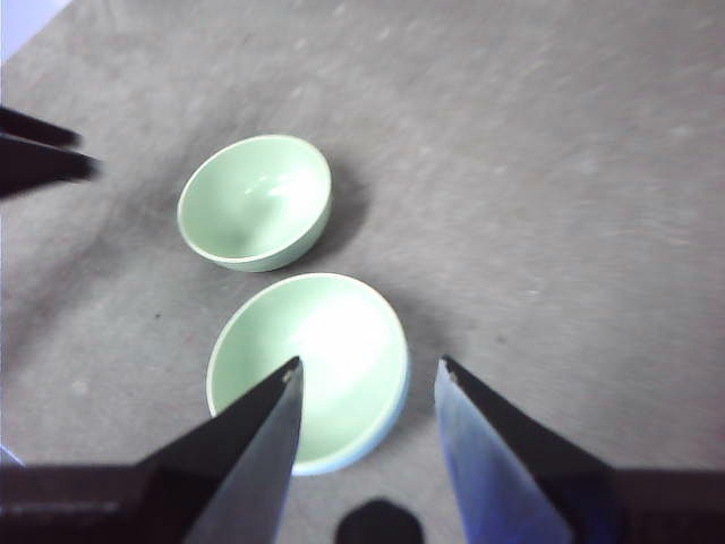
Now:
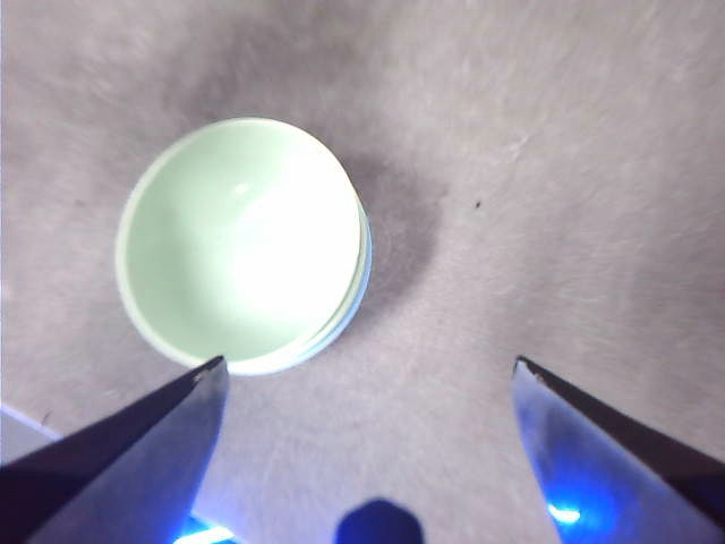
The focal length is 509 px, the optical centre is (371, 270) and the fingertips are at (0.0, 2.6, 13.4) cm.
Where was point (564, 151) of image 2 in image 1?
[578, 298]
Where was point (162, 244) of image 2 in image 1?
[241, 359]
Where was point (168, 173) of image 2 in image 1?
[253, 309]
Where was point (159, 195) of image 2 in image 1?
[244, 324]
